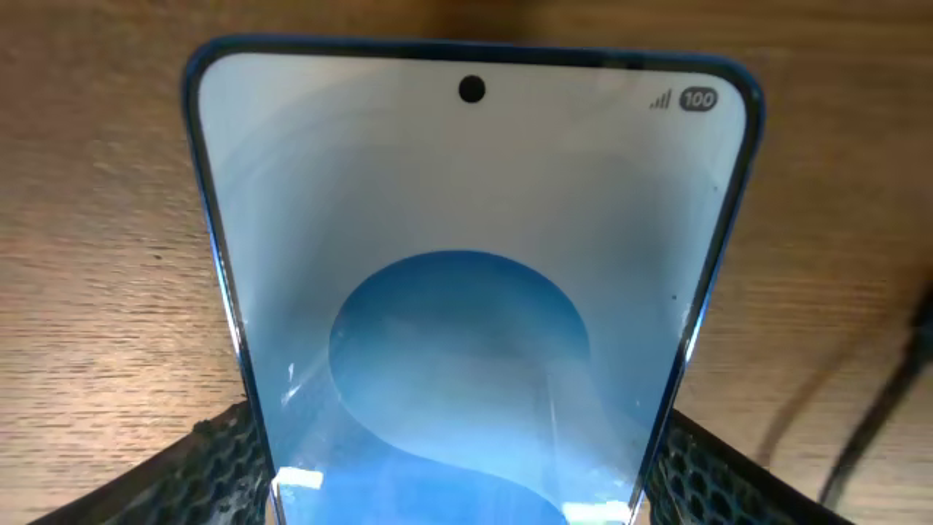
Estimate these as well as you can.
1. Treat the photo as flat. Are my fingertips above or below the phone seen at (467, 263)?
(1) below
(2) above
1
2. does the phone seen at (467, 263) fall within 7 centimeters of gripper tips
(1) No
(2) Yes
2
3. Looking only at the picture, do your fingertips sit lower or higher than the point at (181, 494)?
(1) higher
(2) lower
1
